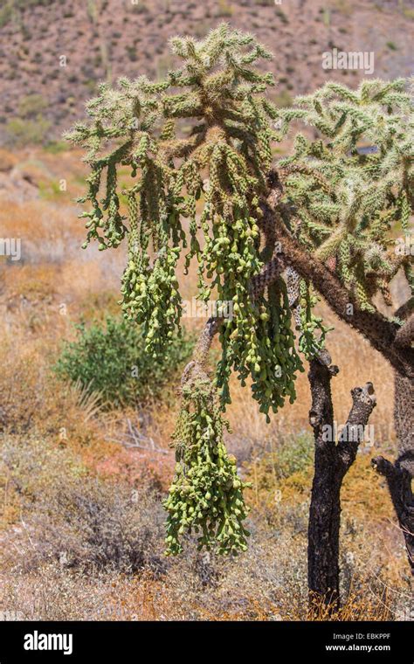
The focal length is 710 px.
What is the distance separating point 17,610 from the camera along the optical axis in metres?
3.74

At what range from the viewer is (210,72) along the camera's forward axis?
2527 mm

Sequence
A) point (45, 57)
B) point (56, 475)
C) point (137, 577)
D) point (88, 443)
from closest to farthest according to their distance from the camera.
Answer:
point (137, 577)
point (56, 475)
point (88, 443)
point (45, 57)

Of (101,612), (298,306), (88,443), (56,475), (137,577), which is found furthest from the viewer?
(88,443)

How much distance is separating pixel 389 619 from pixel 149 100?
9.18ft

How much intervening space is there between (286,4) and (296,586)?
43.9 metres

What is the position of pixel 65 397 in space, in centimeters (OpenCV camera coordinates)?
(-130, 60, 654)

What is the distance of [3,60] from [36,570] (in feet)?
132

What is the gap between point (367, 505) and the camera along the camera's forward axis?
215 inches

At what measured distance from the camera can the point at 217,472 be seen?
8.38 feet

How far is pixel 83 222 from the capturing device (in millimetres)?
14312

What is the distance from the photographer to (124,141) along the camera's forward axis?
8.32ft

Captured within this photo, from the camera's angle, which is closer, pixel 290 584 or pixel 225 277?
pixel 225 277

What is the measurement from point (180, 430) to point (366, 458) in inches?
144

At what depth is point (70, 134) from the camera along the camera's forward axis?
99.3 inches

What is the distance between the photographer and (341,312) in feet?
9.76

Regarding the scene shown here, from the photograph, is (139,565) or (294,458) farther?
(294,458)

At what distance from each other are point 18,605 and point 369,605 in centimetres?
185

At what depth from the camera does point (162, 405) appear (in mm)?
6926

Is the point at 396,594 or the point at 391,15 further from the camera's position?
the point at 391,15

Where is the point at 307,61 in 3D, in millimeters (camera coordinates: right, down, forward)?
(5501, -14869, 39062)

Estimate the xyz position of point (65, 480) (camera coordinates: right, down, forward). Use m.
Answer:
(-1.04, 1.09, 5.22)

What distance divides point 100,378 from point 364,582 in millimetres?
3601
